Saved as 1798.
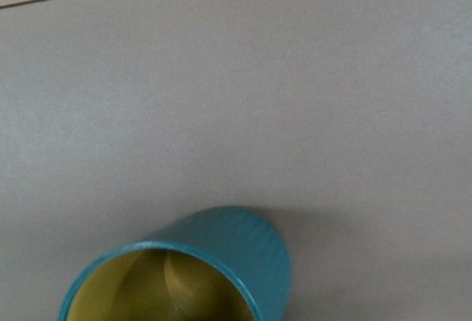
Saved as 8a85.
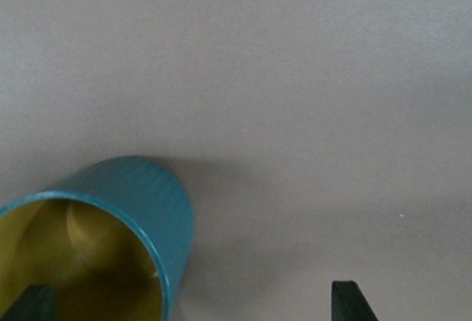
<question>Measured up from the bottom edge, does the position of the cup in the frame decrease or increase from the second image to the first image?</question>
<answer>decrease</answer>
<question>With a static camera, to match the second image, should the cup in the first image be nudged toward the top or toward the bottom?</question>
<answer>toward the top</answer>
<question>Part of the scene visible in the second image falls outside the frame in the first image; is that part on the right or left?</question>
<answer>right</answer>
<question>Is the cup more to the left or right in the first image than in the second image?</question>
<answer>right</answer>
